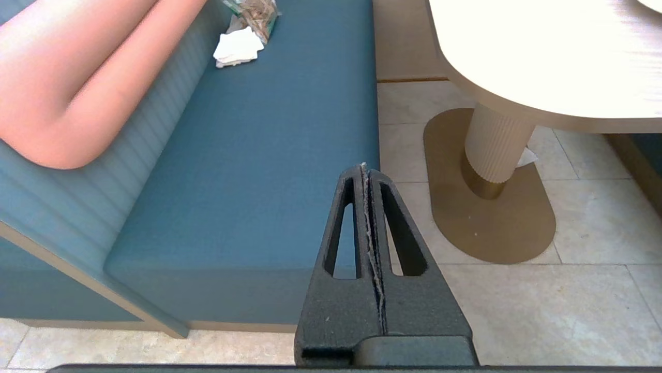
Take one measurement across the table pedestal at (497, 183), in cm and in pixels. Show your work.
Actual size ≈ 38.7 cm
Edge pixels: (430, 198), (538, 174)
Size in the image = sqrt((538 - 430)^2 + (198 - 174)^2) = 111 px
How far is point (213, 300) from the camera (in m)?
0.69
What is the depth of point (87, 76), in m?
0.53
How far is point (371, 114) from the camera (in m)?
0.77
